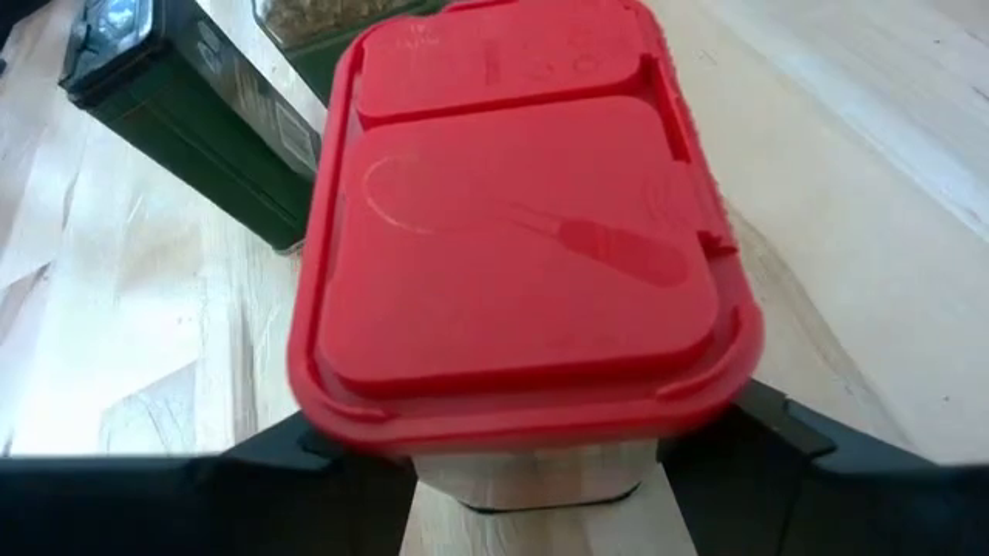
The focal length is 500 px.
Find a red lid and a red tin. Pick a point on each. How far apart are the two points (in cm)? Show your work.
Red lid: pixel (526, 294), depth ≈ 5.5 cm
Red tin: pixel (526, 232), depth ≈ 5.9 cm
Gap across the image ≈ 0.7 cm
Depth gap = 5.9 - 5.5 = 0.4 cm
Straight-line distance = sqrt(gap across the image^2 + depth gap^2) = sqrt(0.7^2 + 0.4^2) = 0.8 cm
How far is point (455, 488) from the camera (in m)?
0.081
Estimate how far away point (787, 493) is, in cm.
6.2
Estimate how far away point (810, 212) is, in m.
0.118
